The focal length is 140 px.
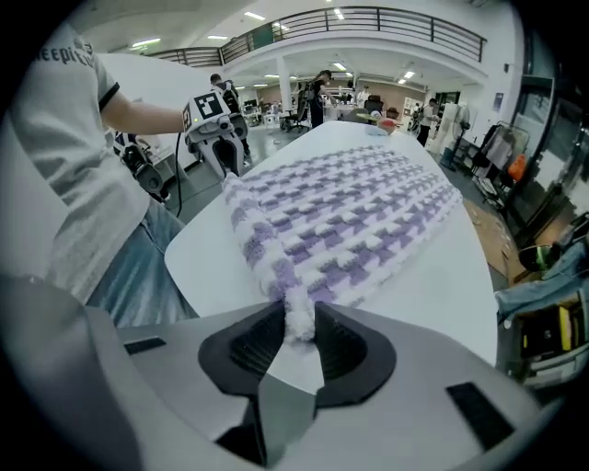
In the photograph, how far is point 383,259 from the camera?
148 mm

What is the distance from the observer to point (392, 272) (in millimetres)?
141

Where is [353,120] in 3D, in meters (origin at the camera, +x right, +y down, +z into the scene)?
(1.011, -2.031, 1.968)

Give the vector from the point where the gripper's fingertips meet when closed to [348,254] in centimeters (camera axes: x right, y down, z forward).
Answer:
(6.5, -2.9, 4.6)

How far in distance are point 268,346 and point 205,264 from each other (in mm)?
147

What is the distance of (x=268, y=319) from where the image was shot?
8.0 cm

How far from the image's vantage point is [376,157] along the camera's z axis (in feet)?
1.105

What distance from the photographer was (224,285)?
0.496ft

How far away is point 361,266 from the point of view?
145 mm

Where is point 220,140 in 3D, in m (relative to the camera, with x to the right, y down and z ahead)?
(-0.171, -0.209, 0.253)

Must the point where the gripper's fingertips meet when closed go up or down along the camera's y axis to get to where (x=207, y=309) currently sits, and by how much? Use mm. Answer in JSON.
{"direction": "down", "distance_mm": 35}

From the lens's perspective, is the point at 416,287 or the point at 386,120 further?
the point at 386,120

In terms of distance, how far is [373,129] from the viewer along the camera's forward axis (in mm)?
557

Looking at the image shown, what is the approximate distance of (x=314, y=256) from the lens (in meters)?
0.155

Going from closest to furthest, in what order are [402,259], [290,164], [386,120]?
1. [402,259]
2. [290,164]
3. [386,120]

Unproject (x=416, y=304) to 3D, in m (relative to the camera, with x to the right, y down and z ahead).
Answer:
(0.131, 0.078, 0.115)

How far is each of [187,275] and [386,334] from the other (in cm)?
22.5

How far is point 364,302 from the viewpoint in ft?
0.426

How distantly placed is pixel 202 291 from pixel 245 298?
6.2cm

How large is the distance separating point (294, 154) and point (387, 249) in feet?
1.122

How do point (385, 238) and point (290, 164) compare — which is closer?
point (385, 238)

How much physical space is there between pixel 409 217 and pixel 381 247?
84 mm

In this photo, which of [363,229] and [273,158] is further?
[273,158]

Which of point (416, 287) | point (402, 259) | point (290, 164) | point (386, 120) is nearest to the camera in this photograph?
point (416, 287)

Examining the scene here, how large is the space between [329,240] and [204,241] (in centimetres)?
18.9

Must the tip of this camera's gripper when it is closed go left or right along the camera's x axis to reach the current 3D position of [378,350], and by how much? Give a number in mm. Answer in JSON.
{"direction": "right", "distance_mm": 41}

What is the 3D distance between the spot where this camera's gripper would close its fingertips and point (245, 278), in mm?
75
